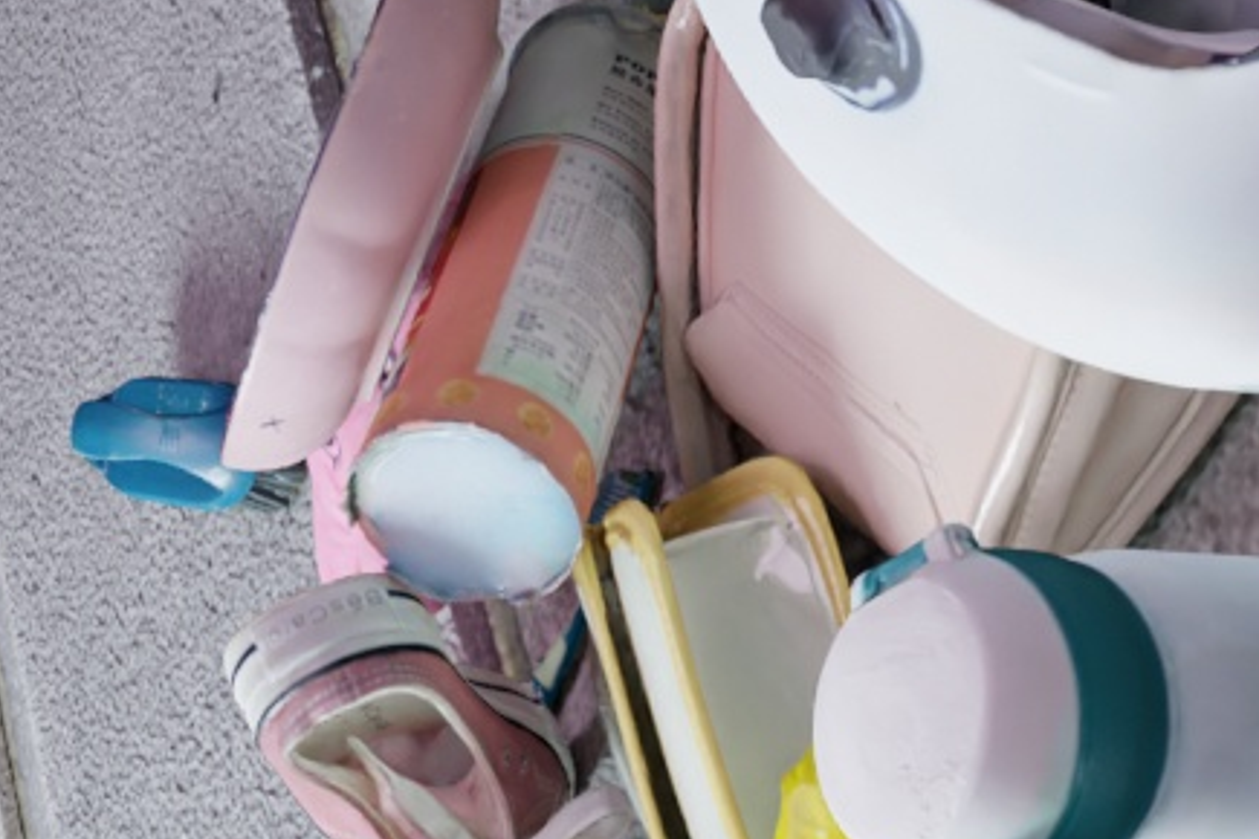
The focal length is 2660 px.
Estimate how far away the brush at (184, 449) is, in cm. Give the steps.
Edge pixels: (74, 452), (299, 468)
True size across the line of sight ≈ 9.6 cm
Apparent size = √((299 - 74)² + (468 - 452)²) = 226 px
Distance from the camera = focal length · true size / apparent size = 2660 · 9.6 / 226 = 113.0 cm
